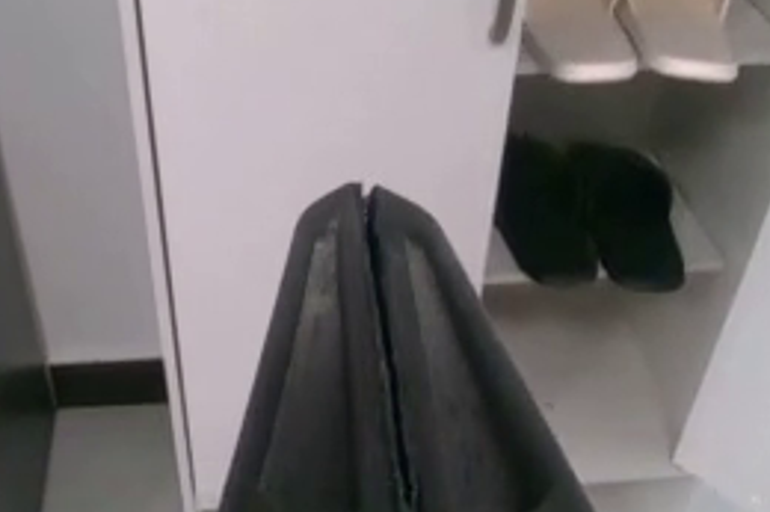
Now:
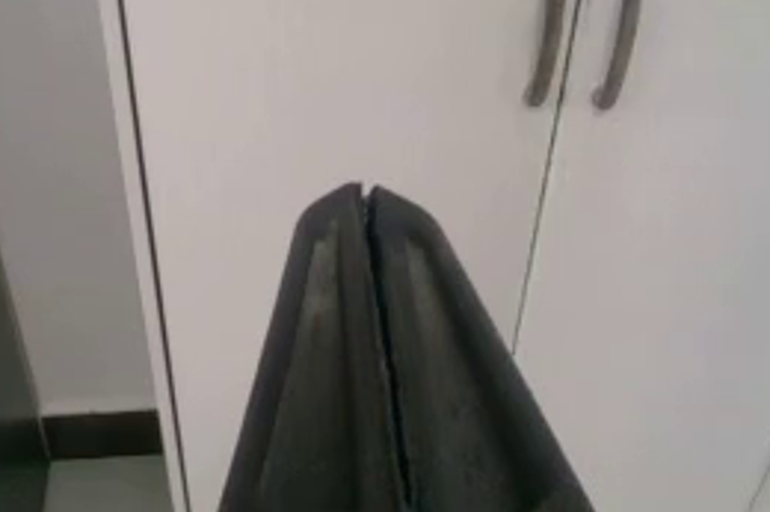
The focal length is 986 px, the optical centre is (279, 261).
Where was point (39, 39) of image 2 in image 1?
[53, 0]
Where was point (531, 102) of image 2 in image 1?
[495, 40]
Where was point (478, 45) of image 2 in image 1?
out of view
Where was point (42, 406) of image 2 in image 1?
[50, 355]
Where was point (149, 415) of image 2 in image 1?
[154, 364]
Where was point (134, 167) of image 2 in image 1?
[141, 96]
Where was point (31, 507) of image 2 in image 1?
[38, 448]
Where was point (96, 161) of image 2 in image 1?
[104, 116]
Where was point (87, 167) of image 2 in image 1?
[95, 122]
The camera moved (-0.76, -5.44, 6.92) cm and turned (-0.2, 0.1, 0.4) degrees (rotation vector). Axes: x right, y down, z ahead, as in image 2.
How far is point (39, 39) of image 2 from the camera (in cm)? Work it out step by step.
Match in image 1: (53, 0)
Lens distortion: small
With the camera's turn undone = (53, 0) rotated by (0.2, -0.1, -0.4) degrees = (49, -2)
Shift in y = -2 - 39 = -41 px
Pixels from centre = -2 - 261 = -263 px
Depth = (focal length · move down - pixels from centre · move ahead) / shift = (986 · (-5.44) - (-263) · 6.92) / (-41) = (-5363.84 - (-1819.96)) / (-41) = -3543.88 / (-41) = 86.4 cm
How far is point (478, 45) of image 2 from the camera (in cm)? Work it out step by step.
Match in image 1: out of view, so can't triangulate
Depth by eye ≈ 55.5 cm
